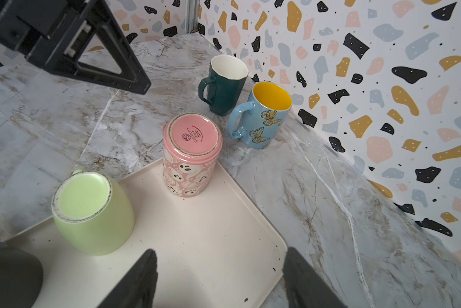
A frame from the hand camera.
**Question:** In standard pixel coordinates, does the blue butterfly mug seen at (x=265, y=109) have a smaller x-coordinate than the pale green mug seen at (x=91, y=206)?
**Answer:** no

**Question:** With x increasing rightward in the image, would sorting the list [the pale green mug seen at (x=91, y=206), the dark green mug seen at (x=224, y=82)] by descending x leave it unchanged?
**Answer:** no

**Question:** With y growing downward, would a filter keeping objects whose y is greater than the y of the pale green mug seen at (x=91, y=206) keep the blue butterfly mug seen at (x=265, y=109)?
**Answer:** no

